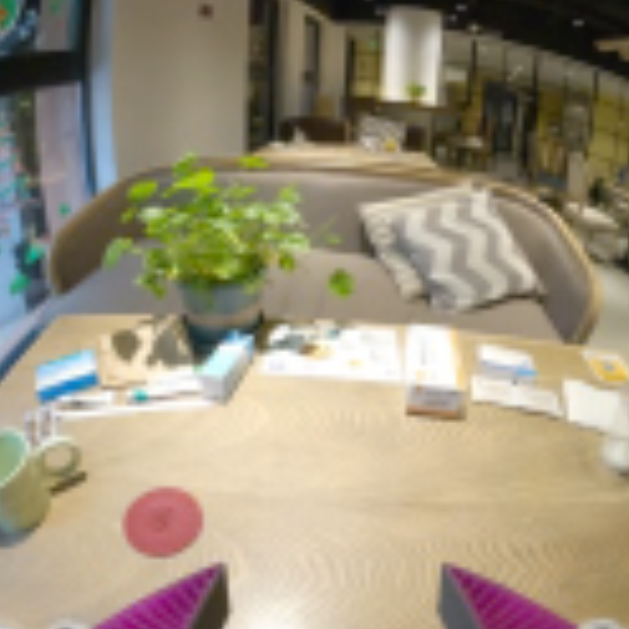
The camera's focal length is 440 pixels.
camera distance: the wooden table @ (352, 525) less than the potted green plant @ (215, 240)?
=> Yes
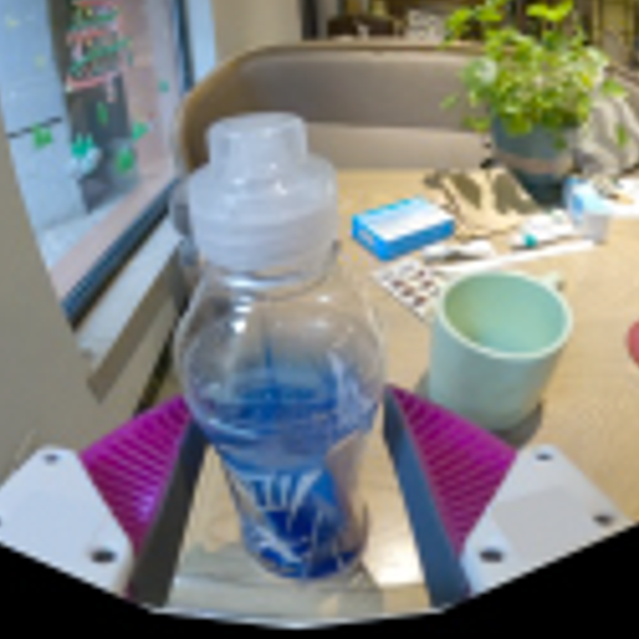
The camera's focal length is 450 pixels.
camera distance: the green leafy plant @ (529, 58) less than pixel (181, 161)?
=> Yes
